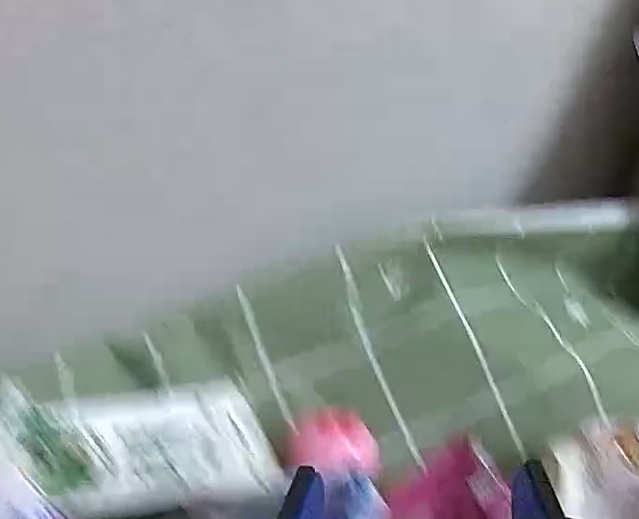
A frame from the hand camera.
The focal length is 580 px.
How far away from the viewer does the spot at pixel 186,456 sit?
The depth is 22.8 centimetres.
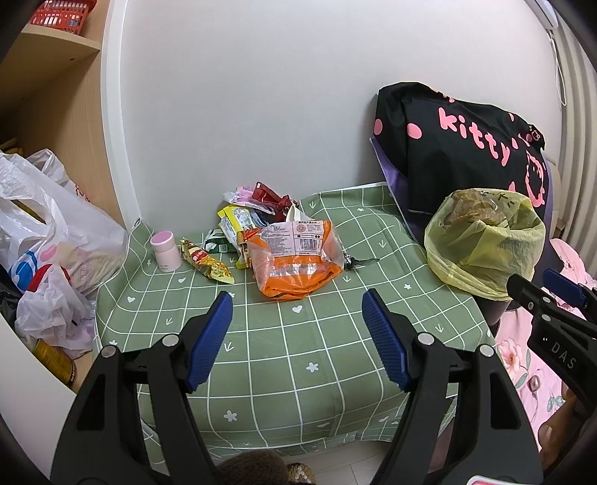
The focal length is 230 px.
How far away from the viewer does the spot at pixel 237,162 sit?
The depth is 44.9 centimetres.
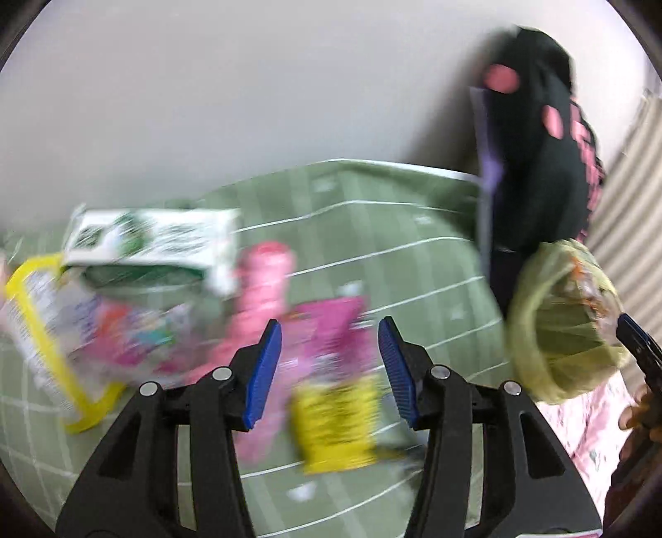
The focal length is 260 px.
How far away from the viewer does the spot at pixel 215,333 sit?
The depth is 17.1 centimetres.
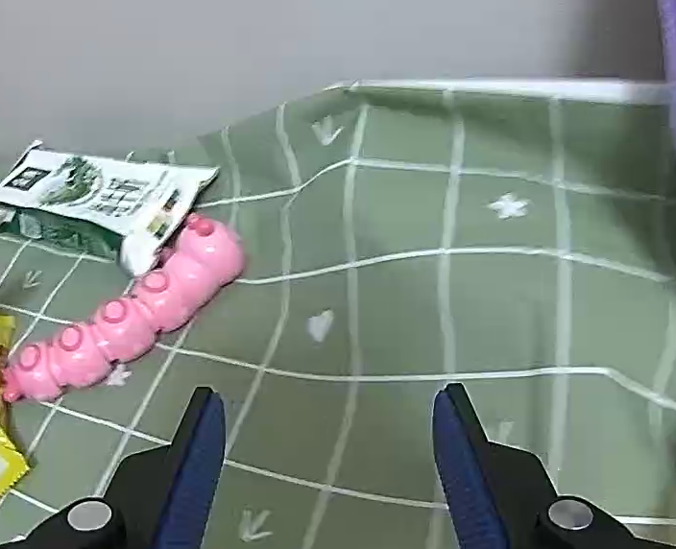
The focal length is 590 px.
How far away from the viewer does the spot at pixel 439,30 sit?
The depth is 27.1 centimetres.
